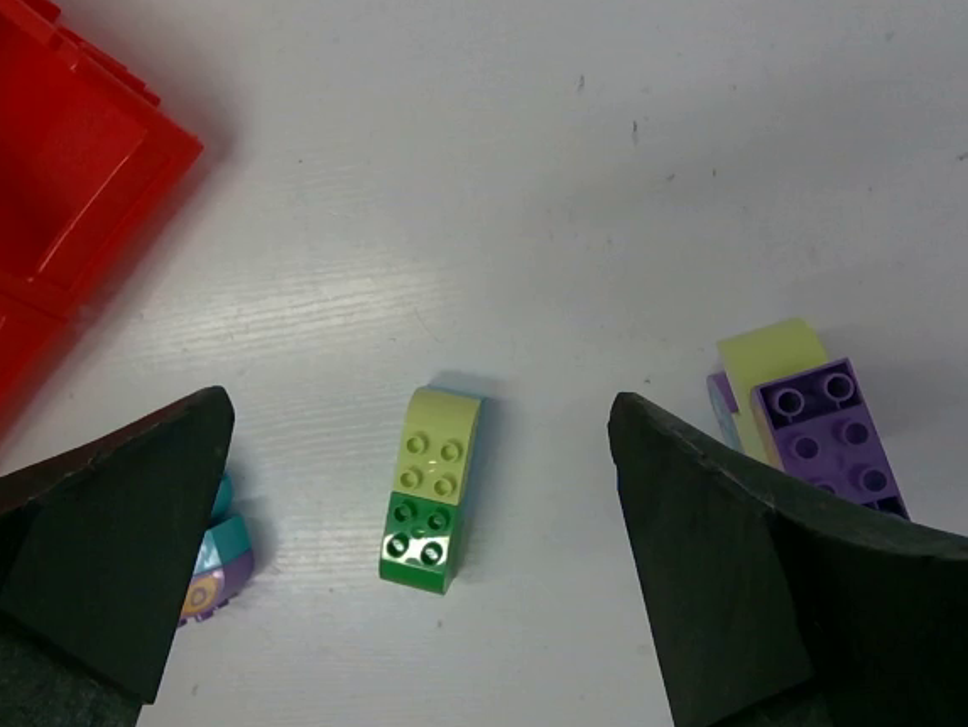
**To have a horizontal scan of the image reach the yellow-green brick near (440, 420) only after the yellow lego near (786, 349), should it begin at the right or left edge?**
right

**If the robot exchanged the positions of the yellow lego near (786, 349) and the yellow-green brick near (440, 420), would the yellow lego near (786, 349) appear on the left or right of the yellow-green brick near (440, 420)?**
left

**Reading the photo as a north-up map, which of the green brick near (418, 557) or the yellow lego near (786, 349) would you reach first when walking in from its northern edge?**
the yellow lego

**If this image were a map with north pointing down, which of the yellow-green brick near (440, 420) or the green brick near (418, 557) would lie further north?**
the green brick

**A vertical line starts at the photo's centre and slides sideways. To cross the red tray near (31, 154) before reaching a side edge, which way should it slide, left or right?**
left

